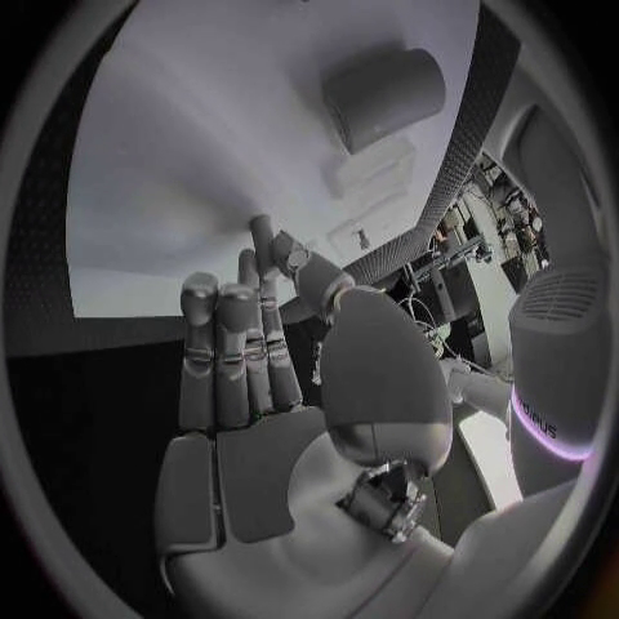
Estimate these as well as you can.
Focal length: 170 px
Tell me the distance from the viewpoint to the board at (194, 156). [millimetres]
68 mm
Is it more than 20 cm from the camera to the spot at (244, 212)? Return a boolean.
False
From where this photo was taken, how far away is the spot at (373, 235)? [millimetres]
252 mm
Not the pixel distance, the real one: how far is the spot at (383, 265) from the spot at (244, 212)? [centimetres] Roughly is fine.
48 cm
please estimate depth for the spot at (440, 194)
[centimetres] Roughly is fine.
22 cm
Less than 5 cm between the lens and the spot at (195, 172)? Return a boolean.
False
